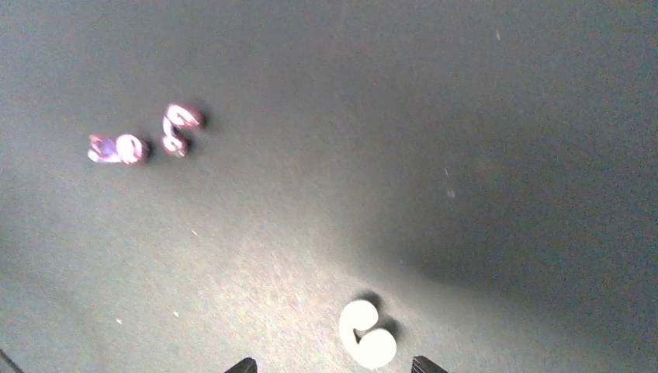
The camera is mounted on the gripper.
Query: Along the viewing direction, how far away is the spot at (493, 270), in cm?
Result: The camera is 14.3 cm from the spot at (493, 270).
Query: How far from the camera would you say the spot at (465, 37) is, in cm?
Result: Roughly 15.1 cm.
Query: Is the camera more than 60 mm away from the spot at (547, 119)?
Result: yes
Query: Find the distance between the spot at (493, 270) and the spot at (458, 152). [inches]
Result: ~2.1 in
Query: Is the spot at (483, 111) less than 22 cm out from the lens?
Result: yes
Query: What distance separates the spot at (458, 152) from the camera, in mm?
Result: It's roughly 150 mm from the lens.
